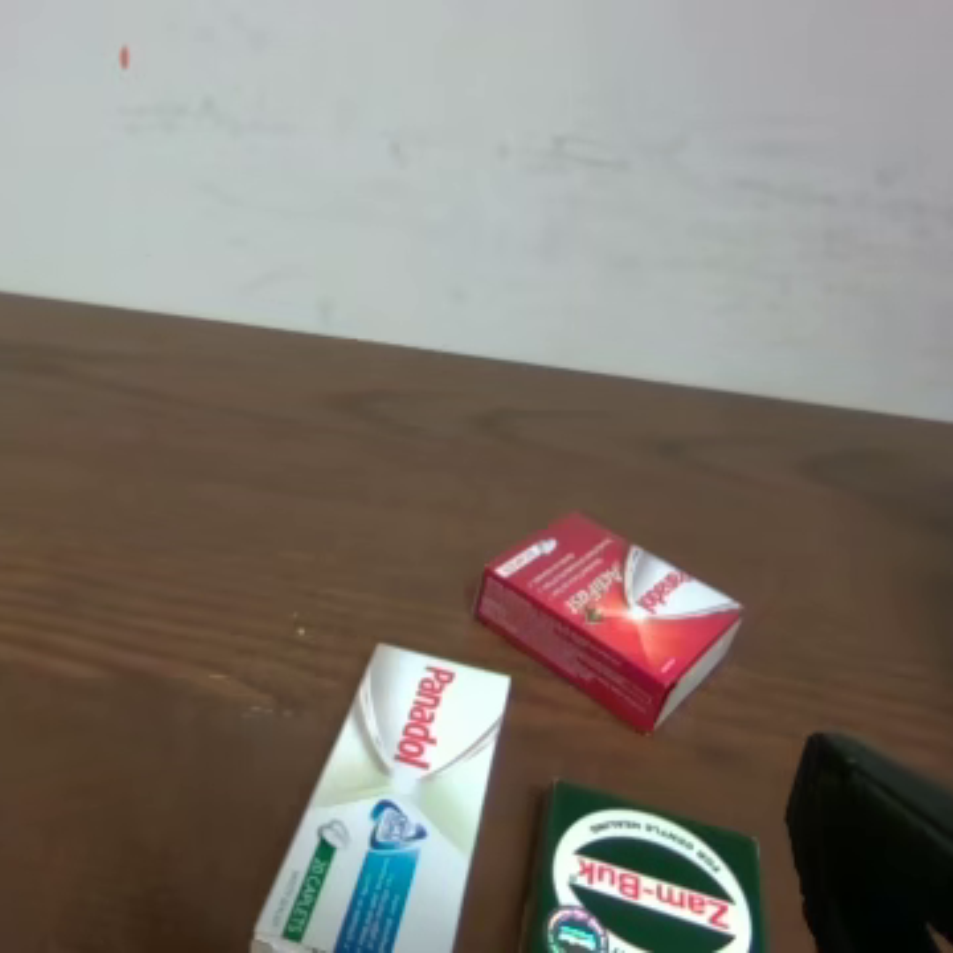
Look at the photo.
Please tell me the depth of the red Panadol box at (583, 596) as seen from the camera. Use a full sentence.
Looking through the camera, the red Panadol box at (583, 596) is about 34.6 centimeters away.
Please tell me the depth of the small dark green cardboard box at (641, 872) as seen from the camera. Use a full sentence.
Looking through the camera, the small dark green cardboard box at (641, 872) is about 24.9 centimeters away.
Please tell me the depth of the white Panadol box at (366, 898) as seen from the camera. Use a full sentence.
Looking through the camera, the white Panadol box at (366, 898) is about 23.1 centimeters away.
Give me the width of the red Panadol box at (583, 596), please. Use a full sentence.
The real width of the red Panadol box at (583, 596) is roughly 8.8 centimeters.
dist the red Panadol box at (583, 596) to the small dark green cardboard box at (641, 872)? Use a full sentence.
The real-world distance between the red Panadol box at (583, 596) and the small dark green cardboard box at (641, 872) is approximately 11.8 centimeters.
